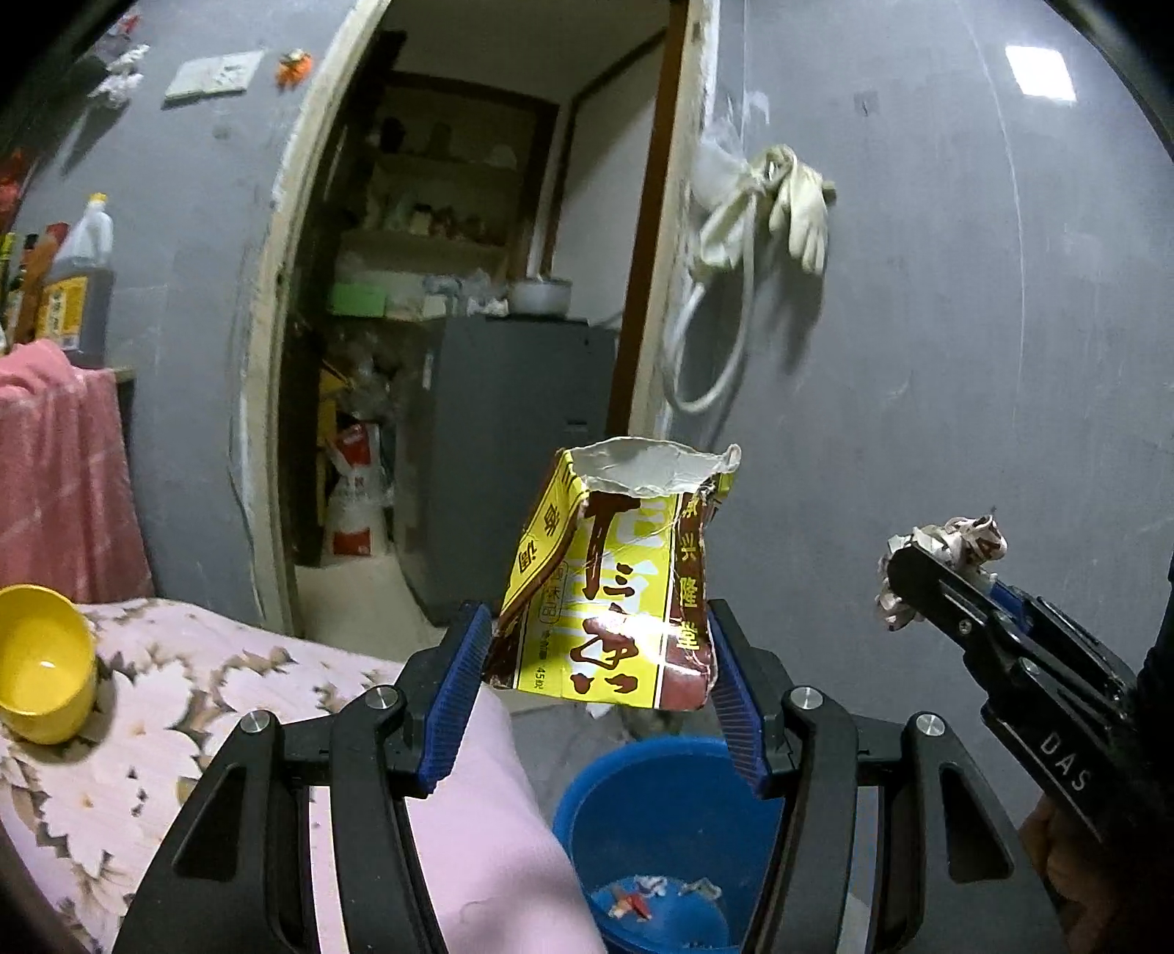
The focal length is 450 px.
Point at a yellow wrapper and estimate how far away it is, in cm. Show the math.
Position in the image: (605, 597)
Edge pixels: (598, 701), (626, 437)
Apparent size = √((626 − 598)² + (701 − 437)²) = 265 px
Physical size ≈ 6.4 cm
Distance from the camera = focal length × physical size / apparent size = 450 × 6.4 / 265 = 10.9 cm
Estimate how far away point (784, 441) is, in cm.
74.0
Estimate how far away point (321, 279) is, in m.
1.16
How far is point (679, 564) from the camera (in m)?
0.11
